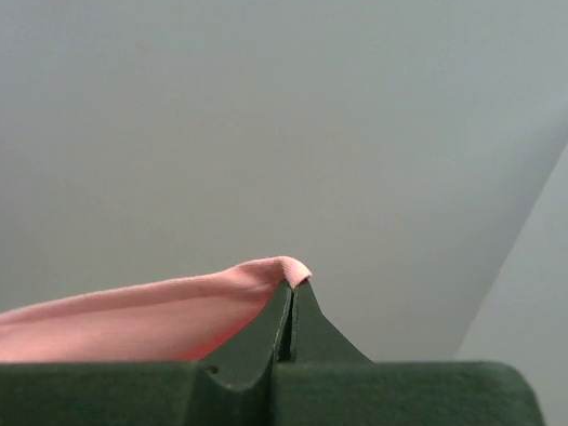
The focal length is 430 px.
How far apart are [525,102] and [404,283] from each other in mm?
368

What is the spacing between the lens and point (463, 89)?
0.678m

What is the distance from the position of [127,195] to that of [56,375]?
2.691 feet

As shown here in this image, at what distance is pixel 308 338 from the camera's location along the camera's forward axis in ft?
0.299

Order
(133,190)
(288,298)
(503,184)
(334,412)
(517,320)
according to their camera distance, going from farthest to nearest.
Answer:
1. (133,190)
2. (503,184)
3. (517,320)
4. (288,298)
5. (334,412)

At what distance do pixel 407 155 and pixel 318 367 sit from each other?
723 millimetres

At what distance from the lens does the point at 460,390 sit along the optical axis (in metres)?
0.031

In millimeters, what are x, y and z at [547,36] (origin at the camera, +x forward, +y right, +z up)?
(640, 406, 273)

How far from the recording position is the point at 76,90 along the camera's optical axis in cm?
75.4

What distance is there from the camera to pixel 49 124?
0.779 metres

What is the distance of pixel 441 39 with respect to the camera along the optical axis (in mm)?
662

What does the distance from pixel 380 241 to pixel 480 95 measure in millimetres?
294

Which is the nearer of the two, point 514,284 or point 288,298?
point 288,298

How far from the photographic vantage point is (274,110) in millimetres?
726

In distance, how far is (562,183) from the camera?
0.664 m

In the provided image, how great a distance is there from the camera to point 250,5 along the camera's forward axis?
68.3 centimetres

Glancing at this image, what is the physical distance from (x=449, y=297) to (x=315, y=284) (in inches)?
9.91

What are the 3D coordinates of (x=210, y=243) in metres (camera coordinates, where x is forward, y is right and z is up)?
(0.817, -0.138, -0.059)

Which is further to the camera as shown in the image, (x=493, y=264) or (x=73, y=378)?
(x=493, y=264)

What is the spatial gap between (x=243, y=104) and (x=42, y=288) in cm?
57.7

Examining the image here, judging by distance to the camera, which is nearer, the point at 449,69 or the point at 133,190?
the point at 449,69

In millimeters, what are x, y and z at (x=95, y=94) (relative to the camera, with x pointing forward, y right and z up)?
(753, -319, 200)

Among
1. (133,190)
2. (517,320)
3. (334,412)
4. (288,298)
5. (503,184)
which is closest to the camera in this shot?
(334,412)
